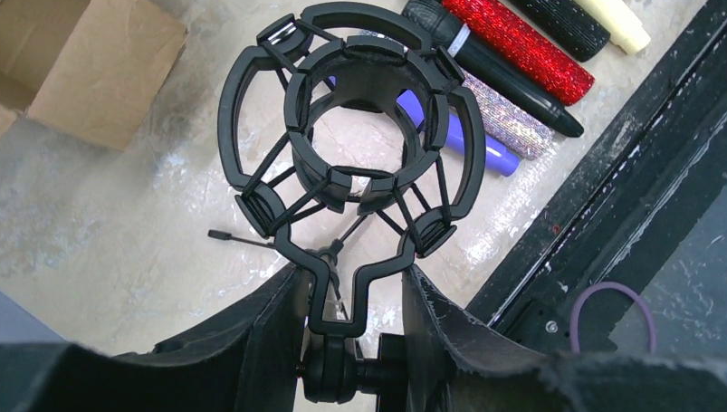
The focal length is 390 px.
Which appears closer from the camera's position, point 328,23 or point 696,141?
point 328,23

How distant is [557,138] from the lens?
0.441m

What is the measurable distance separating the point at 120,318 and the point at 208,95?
0.849 feet

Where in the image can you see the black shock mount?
[335,325]

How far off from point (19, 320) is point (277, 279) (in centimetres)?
46.2

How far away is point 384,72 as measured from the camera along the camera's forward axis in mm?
140

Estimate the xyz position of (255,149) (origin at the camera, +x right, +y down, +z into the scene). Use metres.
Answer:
(-0.117, -0.061, 0.430)

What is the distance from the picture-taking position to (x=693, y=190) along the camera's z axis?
1.439 ft

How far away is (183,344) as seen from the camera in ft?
0.245

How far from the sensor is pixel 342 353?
11.7cm

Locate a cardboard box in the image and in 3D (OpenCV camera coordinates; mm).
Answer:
(86, 69), at (-208, -103, 297)

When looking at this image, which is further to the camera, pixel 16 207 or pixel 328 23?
pixel 16 207

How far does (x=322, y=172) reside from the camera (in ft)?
0.366

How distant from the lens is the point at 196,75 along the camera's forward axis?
0.427 m

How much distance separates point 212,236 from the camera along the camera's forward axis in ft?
1.393

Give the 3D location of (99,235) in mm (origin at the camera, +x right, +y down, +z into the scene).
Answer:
(-284, 32, 424)

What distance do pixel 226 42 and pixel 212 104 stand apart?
0.230 feet

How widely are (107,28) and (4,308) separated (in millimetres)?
331
